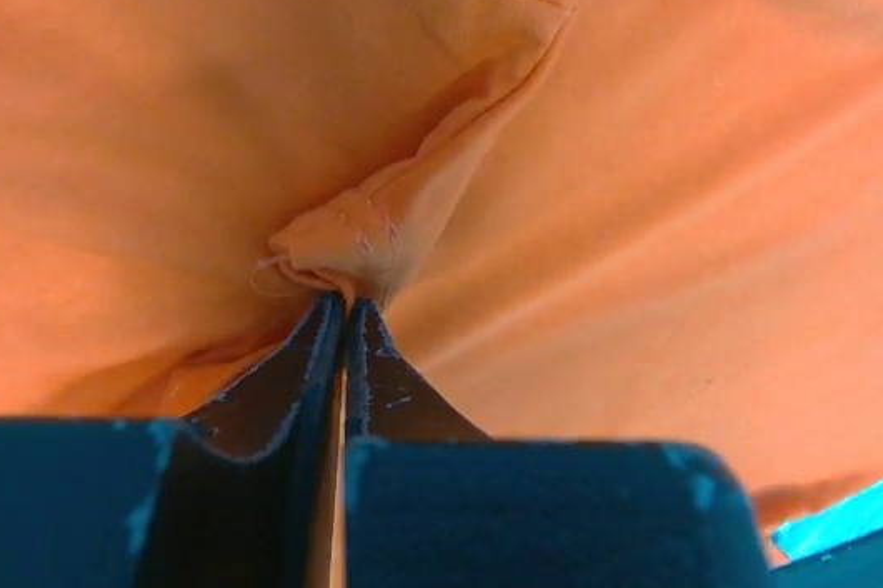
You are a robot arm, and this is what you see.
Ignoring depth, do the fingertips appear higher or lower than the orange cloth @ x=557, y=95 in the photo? lower
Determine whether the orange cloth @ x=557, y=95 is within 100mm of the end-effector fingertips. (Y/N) Y
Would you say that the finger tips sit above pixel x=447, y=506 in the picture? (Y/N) Y
